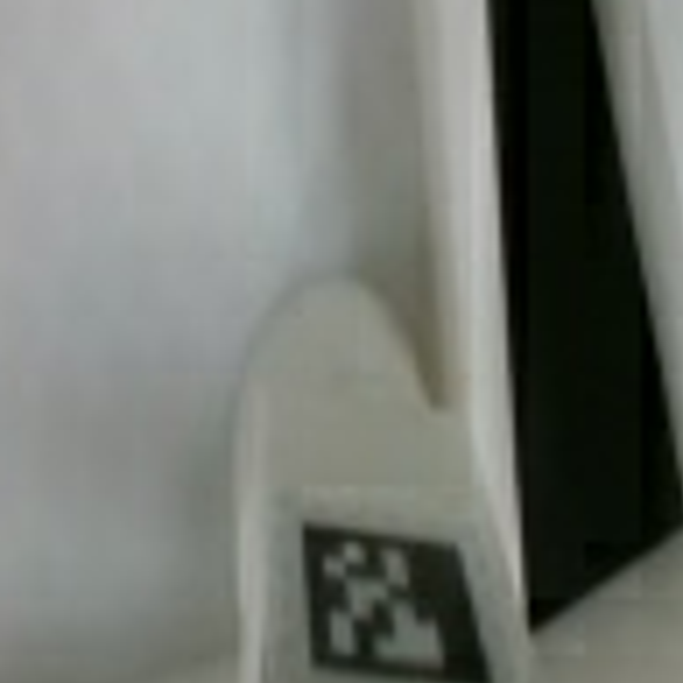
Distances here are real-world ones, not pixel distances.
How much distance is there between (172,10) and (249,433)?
39mm

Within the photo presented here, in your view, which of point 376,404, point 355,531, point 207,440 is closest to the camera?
point 355,531

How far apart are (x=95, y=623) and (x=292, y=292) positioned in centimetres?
4.8

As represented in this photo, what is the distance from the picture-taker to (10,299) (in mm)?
177

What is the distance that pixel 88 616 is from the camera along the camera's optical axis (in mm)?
189

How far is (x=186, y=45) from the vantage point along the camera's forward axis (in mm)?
172

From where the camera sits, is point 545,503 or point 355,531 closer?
point 355,531

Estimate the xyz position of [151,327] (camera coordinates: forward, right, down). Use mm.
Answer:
(180, -31, -1)

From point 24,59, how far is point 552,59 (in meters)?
0.082

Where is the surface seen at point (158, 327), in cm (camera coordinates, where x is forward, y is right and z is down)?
(18.0, -3.0, -0.1)

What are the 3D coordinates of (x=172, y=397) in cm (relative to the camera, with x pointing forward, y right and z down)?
(18.3, -2.8, 0.5)

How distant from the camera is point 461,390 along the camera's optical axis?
165mm

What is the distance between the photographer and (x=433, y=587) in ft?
0.434

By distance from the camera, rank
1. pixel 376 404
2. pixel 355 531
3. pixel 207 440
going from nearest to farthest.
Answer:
pixel 355 531, pixel 376 404, pixel 207 440

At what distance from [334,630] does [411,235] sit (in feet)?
0.213

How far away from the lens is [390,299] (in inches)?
7.20

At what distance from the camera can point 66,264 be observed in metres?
0.176

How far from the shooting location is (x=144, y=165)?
175mm

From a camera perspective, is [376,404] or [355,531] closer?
[355,531]

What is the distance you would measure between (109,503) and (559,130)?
8.1 centimetres

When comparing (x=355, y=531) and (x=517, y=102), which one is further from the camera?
(x=517, y=102)

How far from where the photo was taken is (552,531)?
0.645 feet

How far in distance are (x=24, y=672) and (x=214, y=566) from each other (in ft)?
0.116
